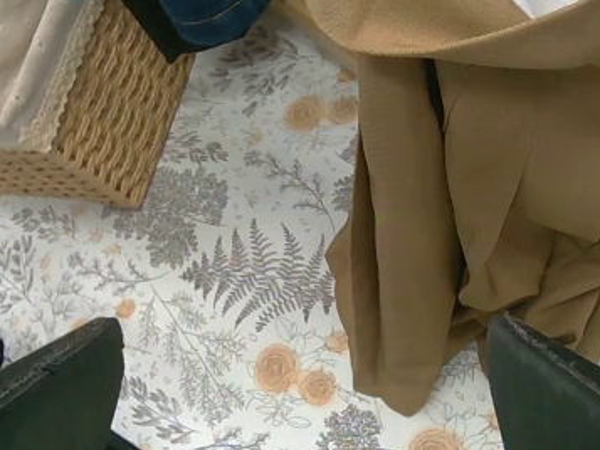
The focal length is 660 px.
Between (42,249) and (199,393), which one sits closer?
(199,393)

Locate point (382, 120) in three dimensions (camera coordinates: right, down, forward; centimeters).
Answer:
(3.3, -4.2, 26.9)

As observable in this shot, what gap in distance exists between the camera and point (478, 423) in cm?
45.9

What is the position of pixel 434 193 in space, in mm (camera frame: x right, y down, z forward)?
(63, -14, 308)

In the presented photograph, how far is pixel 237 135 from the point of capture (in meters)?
0.648

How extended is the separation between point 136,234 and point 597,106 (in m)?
0.467

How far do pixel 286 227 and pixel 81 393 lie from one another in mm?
465

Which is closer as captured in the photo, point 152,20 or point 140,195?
point 152,20

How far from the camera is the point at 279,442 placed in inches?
20.28

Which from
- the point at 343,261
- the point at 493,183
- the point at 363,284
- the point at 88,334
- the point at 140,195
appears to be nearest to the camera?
the point at 88,334

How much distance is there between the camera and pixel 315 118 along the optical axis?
0.616m

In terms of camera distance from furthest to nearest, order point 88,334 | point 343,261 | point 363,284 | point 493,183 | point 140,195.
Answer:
point 140,195 > point 343,261 > point 363,284 > point 493,183 > point 88,334

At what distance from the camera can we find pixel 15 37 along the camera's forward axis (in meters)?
0.784

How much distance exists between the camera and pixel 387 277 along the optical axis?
0.363 m

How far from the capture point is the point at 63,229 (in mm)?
703

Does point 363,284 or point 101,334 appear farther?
point 363,284

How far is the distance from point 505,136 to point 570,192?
70 millimetres

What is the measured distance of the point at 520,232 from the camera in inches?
13.81

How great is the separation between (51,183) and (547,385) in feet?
2.012

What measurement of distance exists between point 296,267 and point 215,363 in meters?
0.108

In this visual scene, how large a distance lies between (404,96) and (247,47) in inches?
17.93

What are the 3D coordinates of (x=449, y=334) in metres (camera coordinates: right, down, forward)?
(0.102, 0.075, 0.446)

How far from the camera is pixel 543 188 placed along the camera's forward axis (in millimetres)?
316
